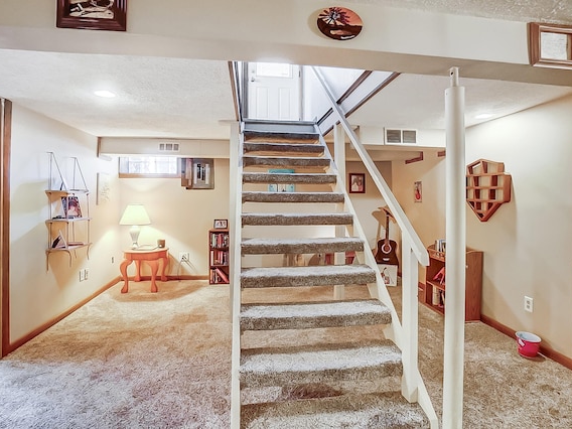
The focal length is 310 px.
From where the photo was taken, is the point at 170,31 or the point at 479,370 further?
the point at 479,370

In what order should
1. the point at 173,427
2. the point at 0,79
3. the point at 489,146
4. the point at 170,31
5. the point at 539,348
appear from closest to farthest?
the point at 170,31, the point at 173,427, the point at 0,79, the point at 539,348, the point at 489,146

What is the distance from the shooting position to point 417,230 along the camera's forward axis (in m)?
4.48

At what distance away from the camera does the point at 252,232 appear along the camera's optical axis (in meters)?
5.08

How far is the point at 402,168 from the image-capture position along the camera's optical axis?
192 inches

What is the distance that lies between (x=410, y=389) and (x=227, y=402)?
1111mm

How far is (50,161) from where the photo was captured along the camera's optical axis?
3.21 metres

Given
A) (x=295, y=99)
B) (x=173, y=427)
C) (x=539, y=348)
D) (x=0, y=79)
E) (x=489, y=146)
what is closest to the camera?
(x=173, y=427)

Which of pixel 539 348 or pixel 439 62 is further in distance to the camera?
pixel 539 348

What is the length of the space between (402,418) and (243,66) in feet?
11.5

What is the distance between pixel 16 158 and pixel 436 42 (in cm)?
329

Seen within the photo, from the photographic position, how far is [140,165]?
4.94 meters

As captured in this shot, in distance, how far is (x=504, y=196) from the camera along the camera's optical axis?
2.86 m

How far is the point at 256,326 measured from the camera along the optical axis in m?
1.70

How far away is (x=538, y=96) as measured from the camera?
231cm

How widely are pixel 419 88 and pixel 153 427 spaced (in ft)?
8.91

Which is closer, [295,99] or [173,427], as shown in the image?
[173,427]

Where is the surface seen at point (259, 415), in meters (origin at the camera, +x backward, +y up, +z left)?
(-1.48, -0.95, 0.12)

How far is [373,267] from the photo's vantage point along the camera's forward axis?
2.09m

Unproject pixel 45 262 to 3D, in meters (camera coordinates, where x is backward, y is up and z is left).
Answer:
(-3.13, -0.47, 2.36)

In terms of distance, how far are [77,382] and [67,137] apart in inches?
101

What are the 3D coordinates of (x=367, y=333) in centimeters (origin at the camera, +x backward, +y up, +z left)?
(-296, -114, -78)

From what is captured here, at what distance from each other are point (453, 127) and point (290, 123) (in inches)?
100
